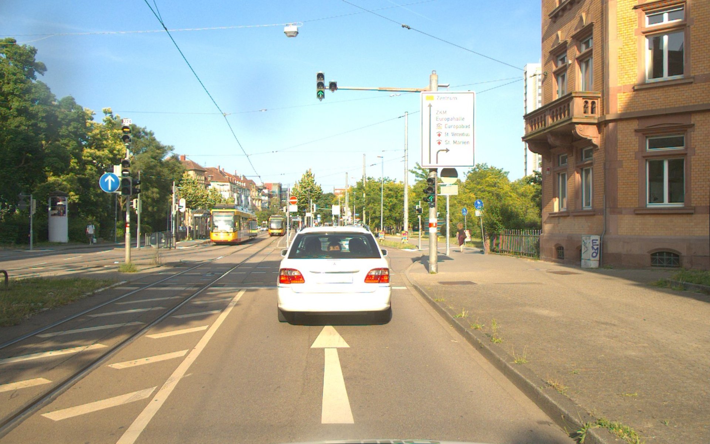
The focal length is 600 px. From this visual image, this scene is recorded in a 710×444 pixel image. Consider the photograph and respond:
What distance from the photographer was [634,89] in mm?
18810

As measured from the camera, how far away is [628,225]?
18.9m

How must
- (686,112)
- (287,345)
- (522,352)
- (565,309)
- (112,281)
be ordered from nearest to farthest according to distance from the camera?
(522,352) → (287,345) → (565,309) → (112,281) → (686,112)

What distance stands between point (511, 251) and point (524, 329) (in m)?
20.8

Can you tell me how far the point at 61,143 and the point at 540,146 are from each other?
2957 centimetres

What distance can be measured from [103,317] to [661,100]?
16665mm

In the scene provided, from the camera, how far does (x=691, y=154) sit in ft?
58.4

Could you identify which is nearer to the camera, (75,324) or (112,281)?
(75,324)

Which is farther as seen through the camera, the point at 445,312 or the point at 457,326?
the point at 445,312

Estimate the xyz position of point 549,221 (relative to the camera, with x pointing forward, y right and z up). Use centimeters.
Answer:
(2395, 756, -12)

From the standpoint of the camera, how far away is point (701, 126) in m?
17.6

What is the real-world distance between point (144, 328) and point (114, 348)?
1.37 metres

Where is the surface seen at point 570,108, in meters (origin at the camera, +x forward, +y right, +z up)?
(20.31, 7.12, 3.56)

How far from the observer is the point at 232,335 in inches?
335

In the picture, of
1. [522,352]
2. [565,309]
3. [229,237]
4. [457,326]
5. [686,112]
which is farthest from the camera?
[229,237]

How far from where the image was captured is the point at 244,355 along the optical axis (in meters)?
7.19

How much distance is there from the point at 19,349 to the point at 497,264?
17783 millimetres

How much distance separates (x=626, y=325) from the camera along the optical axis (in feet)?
27.4

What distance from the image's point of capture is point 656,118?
18.4 meters

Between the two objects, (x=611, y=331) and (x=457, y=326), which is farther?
(x=457, y=326)

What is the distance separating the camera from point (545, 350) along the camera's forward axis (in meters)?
6.66

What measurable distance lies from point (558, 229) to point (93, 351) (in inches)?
759

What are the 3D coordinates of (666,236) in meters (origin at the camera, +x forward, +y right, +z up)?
(18.17, 9.31, -0.52)
